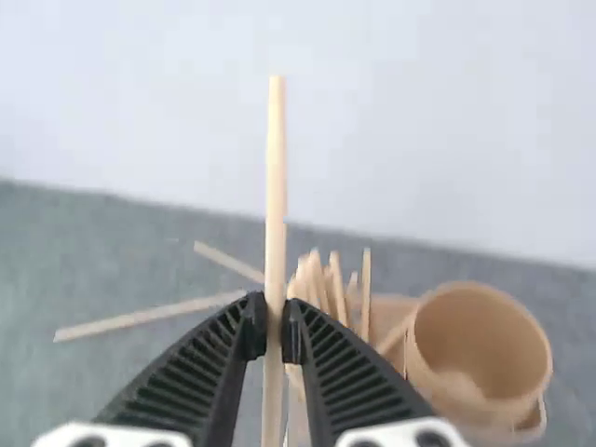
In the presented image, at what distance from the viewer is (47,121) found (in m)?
0.535

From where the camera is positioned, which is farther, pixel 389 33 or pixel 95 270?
pixel 95 270

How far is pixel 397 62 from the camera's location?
0.413m

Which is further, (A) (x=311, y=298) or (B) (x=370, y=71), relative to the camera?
(B) (x=370, y=71)

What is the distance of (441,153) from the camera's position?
1.552 ft

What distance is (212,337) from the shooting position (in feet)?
0.343

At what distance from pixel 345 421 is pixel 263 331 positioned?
0.153 ft

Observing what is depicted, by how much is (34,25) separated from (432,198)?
1.604 feet

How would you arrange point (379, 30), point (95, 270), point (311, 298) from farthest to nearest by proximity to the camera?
point (95, 270) → point (379, 30) → point (311, 298)

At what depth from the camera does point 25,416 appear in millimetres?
358

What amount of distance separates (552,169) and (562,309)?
15.9 centimetres

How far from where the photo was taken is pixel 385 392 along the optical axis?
0.088 metres

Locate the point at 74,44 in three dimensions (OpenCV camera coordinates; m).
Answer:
(-0.252, -0.195, 0.457)

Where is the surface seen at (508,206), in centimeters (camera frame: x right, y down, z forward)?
(24.2, -2.1, 50.5)

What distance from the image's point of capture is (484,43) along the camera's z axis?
0.387 m

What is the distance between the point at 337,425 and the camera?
0.080 metres

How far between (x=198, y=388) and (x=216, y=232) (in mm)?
449
